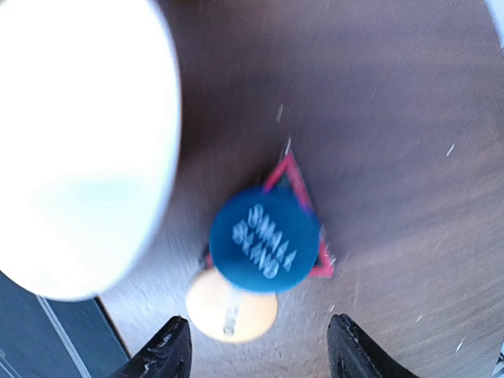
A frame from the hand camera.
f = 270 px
Prompt: I need to point straight at the blue disc. How much left/right, how much up/down?
A) right by 0.2 cm and down by 2.2 cm
B) right by 0.2 cm and up by 2.2 cm
Response: B) right by 0.2 cm and up by 2.2 cm

Prompt: depth of the blue disc
A) 11.3 cm
B) 45.6 cm
C) 22.7 cm
Response: A) 11.3 cm

